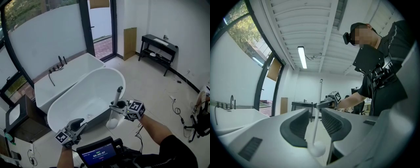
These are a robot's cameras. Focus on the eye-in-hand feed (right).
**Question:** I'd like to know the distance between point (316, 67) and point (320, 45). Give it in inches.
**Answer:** I'd say 95.0 in.

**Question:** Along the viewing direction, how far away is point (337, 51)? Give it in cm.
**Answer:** Approximately 299.0 cm.

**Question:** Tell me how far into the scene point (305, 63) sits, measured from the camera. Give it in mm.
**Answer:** I'd say 3419 mm.

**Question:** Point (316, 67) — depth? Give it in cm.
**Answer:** Estimated at 498.4 cm.

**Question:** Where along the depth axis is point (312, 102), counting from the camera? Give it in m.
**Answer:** The depth is 4.344 m.

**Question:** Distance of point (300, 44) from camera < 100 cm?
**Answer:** No.

